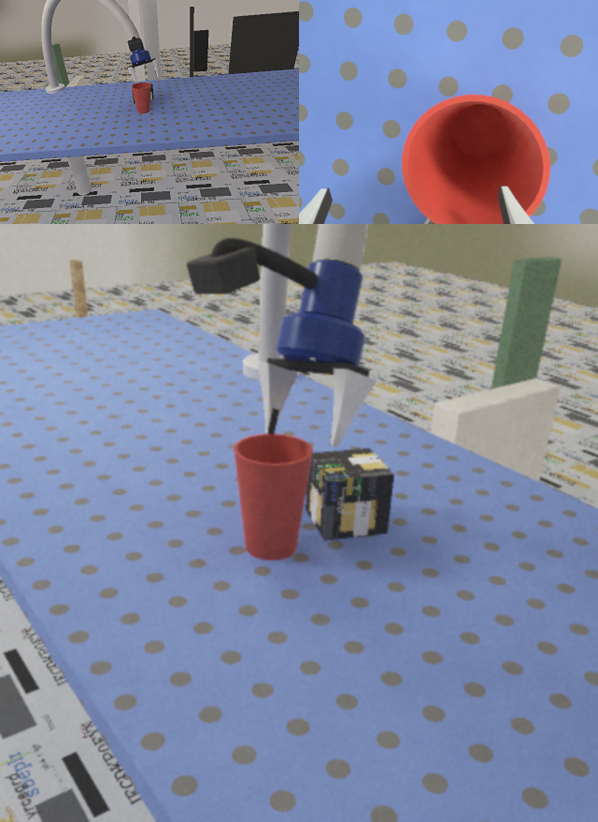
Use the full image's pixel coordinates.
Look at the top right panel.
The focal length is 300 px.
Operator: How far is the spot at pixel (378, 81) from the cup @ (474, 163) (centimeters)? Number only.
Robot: 10
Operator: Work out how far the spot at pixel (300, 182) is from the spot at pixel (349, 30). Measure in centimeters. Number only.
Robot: 14
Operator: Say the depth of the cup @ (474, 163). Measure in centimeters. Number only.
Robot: 22
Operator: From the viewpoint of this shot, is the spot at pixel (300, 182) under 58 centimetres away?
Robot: yes
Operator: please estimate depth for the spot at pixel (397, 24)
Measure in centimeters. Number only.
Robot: 24
